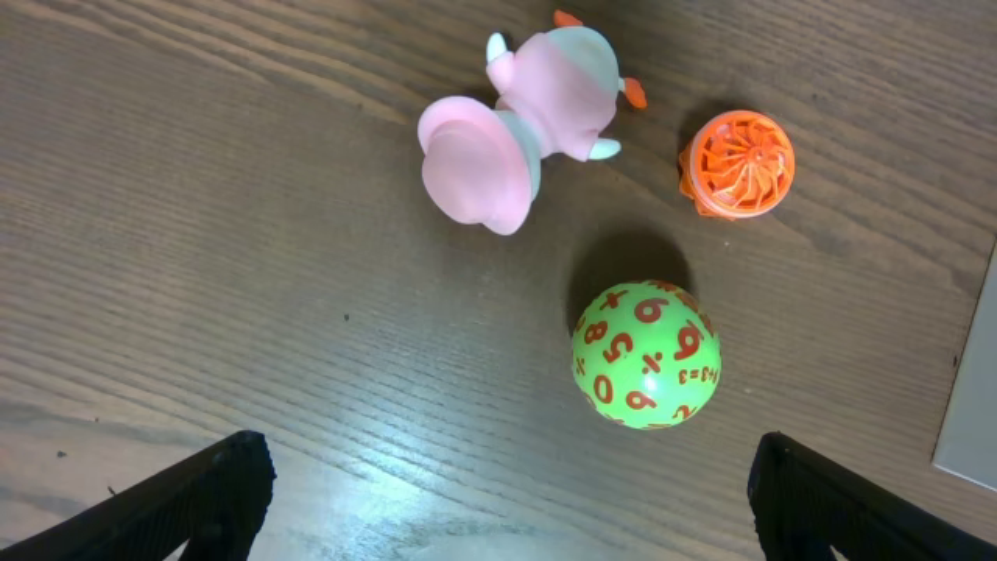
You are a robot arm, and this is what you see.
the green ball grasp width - 6.1 cm
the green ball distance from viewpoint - 20.2 cm
